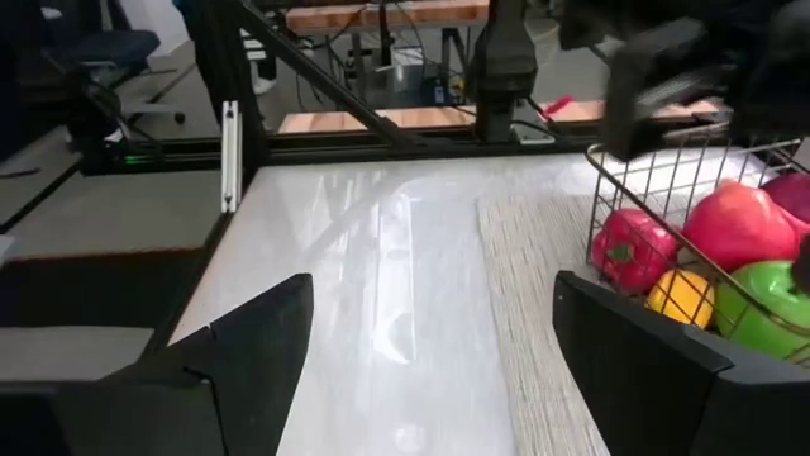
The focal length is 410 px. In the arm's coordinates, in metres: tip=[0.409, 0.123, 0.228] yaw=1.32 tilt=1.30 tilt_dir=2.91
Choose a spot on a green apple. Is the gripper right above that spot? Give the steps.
Green apple: at (763, 278)
Spot straight below the gripper: below the picture
Error right in the picture ~ 0.258 m
Error up in the picture ~ 0.151 m
Picture right, in the arm's axes = (cos(yaw), sin(yaw)) = (cos(1.32), sin(1.32)) = (0.248, 0.969)
Picture up, in the arm's axes = (-sin(yaw), cos(yaw)) = (-0.969, 0.248)
Move = error right * picture right + error up * picture up = 0.258 * (0.248, 0.969) + 0.151 * (-0.969, 0.248) = (-0.082, 0.287) m
Goal = tip + move = (0.409, 0.123) + (-0.082, 0.287) = (0.327, 0.410) m
Distance to move = sqrt((-0.082)**2 + 0.287**2) = 0.298 m
Lined up (within 0.02 m)? 0.298 >= 0.02, so no
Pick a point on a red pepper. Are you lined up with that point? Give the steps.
Red pepper: at (634, 248)
Spot straight below the gripper: below the picture
Error right in the picture ~ 0.191 m
Error up in the picture ~ 0.211 m
Picture right, in the arm's axes = (cos(yaw), sin(yaw)) = (cos(1.32), sin(1.32)) = (0.248, 0.969)
Picture up, in the arm's axes = (-sin(yaw), cos(yaw)) = (-0.969, 0.248)
Move = error right * picture right + error up * picture up = 0.191 * (0.248, 0.969) + 0.211 * (-0.969, 0.248) = (-0.157, 0.237) m
Goal = tip + move = (0.409, 0.123) + (-0.157, 0.237) = (0.252, 0.360) m
Distance to move = sqrt((-0.157)**2 + 0.237**2) = 0.284 m
Lined up (within 0.02 m)? 0.284 >= 0.02, so no
